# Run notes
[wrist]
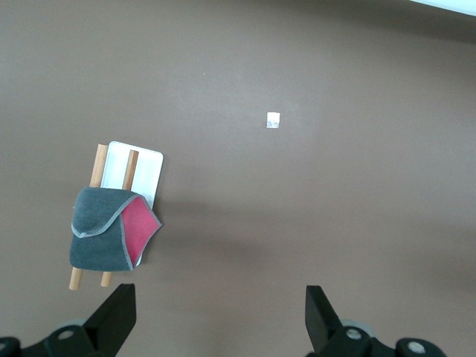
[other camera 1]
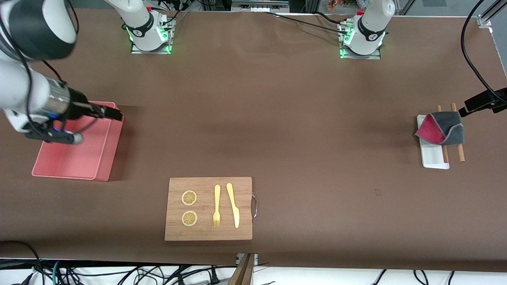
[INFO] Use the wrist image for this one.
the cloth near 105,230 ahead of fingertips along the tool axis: 0.283 m
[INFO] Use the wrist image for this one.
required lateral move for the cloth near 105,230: left
